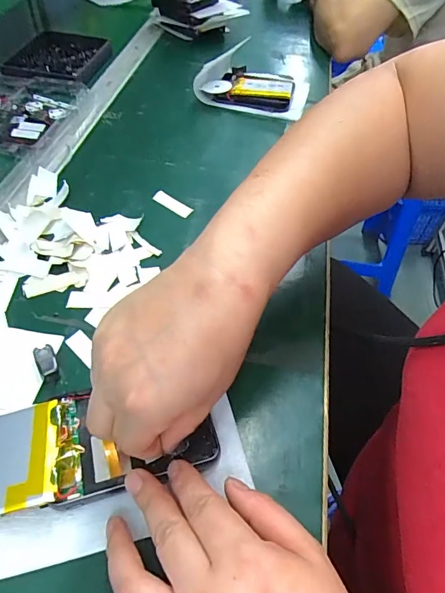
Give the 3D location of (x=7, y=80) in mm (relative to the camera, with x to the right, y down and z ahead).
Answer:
(-300, -301, 579)

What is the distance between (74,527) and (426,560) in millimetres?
188

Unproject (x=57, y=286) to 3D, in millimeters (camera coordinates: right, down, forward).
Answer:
(-142, -9, 358)

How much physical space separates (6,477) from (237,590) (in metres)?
0.151

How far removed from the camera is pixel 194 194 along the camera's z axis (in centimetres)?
44.8

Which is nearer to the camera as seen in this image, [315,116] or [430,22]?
[315,116]

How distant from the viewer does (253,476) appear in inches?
10.54

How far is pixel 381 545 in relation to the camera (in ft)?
1.038

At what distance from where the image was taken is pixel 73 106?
54.5 cm

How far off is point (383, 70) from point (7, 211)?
0.348m

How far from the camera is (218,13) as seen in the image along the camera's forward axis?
0.696 m

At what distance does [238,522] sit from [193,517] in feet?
0.082

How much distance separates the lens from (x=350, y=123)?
26.6cm

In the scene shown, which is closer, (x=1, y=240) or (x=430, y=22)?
(x=1, y=240)

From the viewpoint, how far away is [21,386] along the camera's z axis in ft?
0.973

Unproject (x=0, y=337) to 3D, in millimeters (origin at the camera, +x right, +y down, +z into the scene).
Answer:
(-173, 32, 323)

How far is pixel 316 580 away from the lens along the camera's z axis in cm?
19.2

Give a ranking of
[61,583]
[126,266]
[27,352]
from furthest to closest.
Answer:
[126,266] → [27,352] → [61,583]

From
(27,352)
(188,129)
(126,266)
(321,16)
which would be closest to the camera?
(27,352)

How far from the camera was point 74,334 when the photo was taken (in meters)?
0.326

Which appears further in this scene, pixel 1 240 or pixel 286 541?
pixel 1 240

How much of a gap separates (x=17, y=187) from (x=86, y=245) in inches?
4.97

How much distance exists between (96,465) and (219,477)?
0.079 metres
